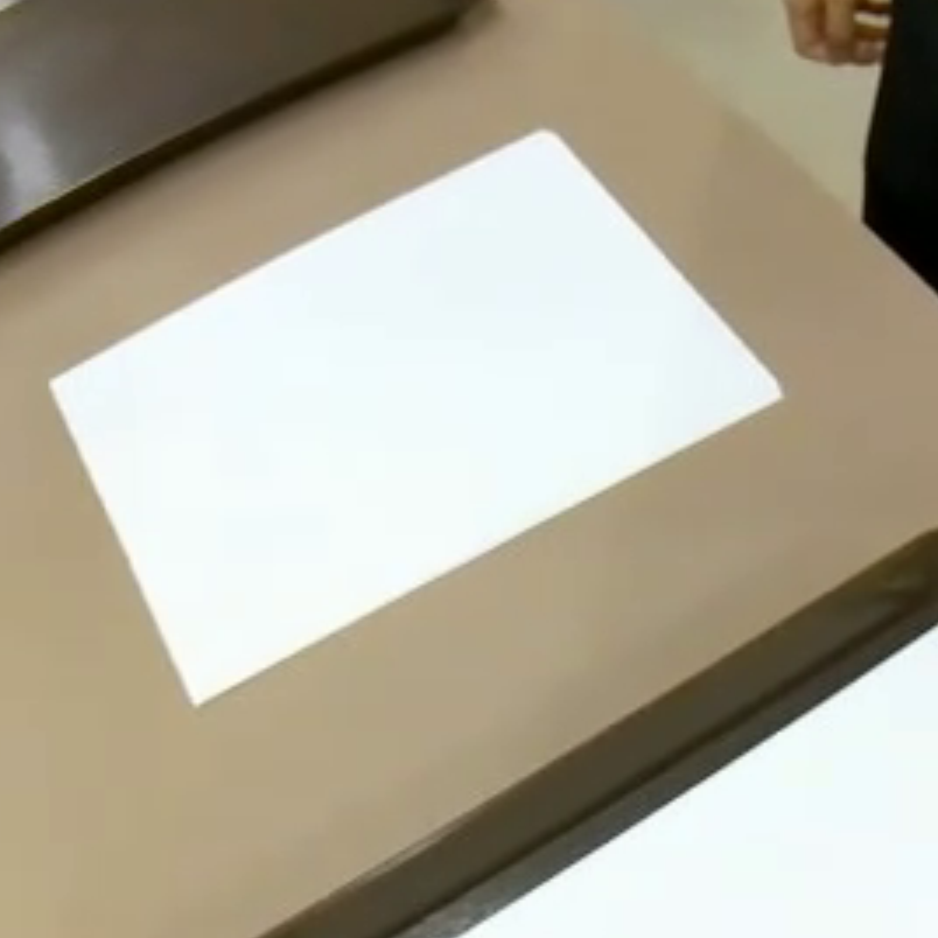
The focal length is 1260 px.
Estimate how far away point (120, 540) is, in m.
0.565
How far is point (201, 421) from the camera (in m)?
0.589
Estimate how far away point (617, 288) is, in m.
0.595
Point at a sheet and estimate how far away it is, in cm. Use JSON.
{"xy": [411, 393], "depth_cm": 58.1}
